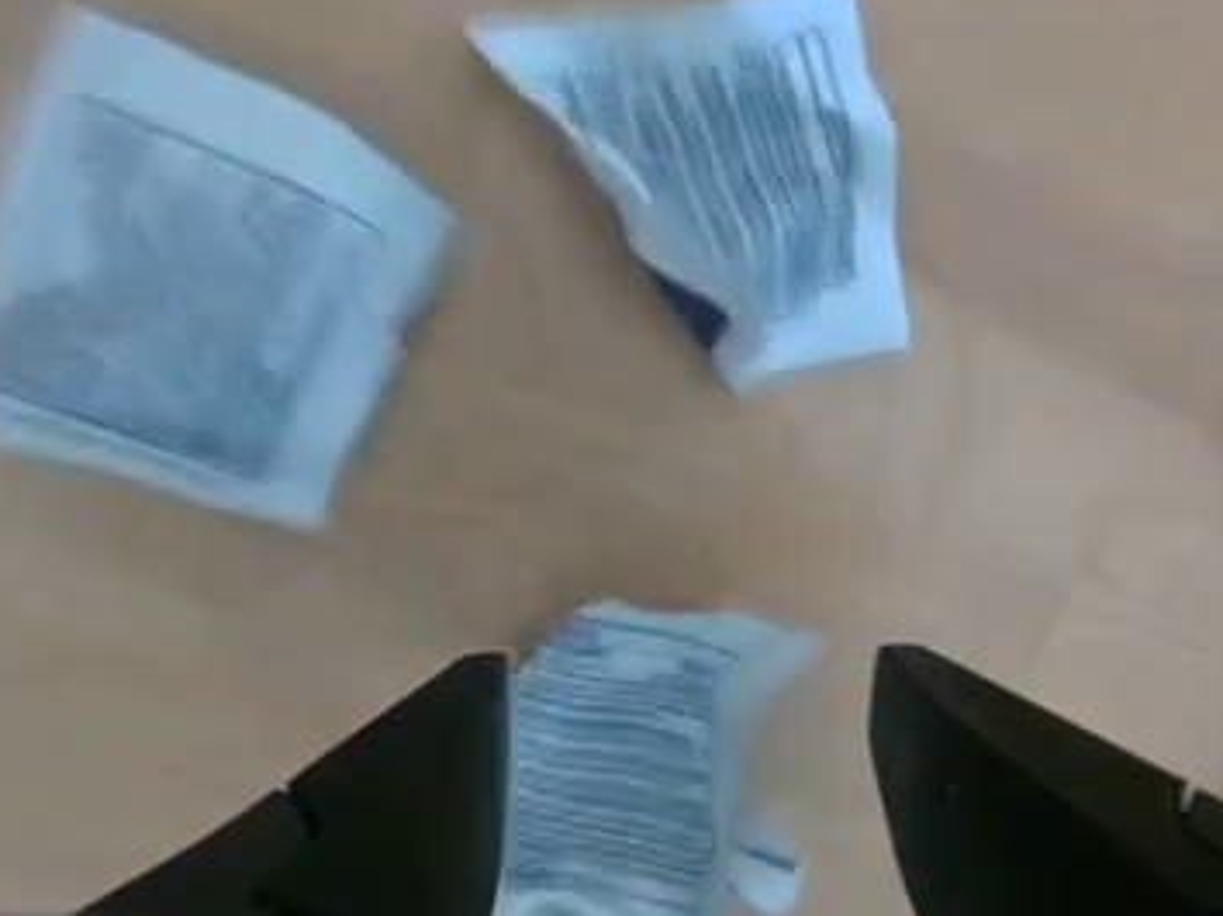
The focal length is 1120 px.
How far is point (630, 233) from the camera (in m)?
0.127
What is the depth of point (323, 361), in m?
0.130
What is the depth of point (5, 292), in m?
0.126
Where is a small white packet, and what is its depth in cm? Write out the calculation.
Position in the image: (716, 108)
Opposite edges: (662, 9), (762, 386)
Apparent size = sqrt((762 - 662)**2 + (386 - 9)**2) = 390 px
True size ~ 4.7 cm
Depth = focal length * true size / apparent size = 1120 * 4.7 / 390 = 13.5 cm
